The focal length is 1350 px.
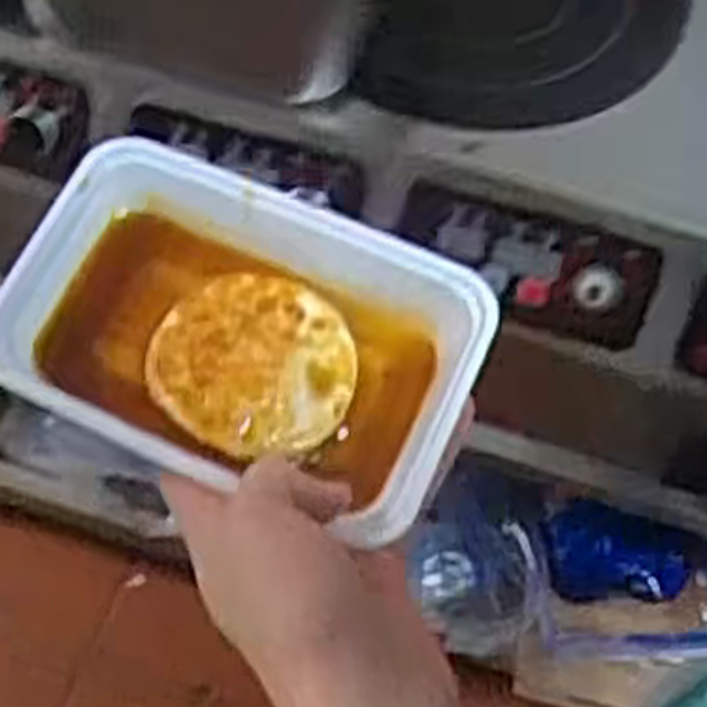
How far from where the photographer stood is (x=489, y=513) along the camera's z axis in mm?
1268

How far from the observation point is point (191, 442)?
48.4 cm

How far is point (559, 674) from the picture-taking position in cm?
133.7

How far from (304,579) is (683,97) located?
2.059ft

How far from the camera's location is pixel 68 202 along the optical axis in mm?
514

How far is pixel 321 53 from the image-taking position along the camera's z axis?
809 millimetres

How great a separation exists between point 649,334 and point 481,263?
0.11 meters

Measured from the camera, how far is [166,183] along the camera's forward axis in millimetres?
523

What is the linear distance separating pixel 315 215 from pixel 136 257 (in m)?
0.07

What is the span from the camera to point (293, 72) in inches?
32.62

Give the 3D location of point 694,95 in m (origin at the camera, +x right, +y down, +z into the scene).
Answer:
(0.230, -0.176, 0.937)

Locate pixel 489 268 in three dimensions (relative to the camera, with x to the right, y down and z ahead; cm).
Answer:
(8.3, -5.3, 84.4)

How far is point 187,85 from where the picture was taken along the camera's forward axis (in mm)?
852

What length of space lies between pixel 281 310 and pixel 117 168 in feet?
0.28

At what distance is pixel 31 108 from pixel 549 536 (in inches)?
25.29

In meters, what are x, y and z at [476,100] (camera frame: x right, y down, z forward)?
(0.078, -0.162, 0.873)

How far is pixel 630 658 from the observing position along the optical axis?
128.9cm
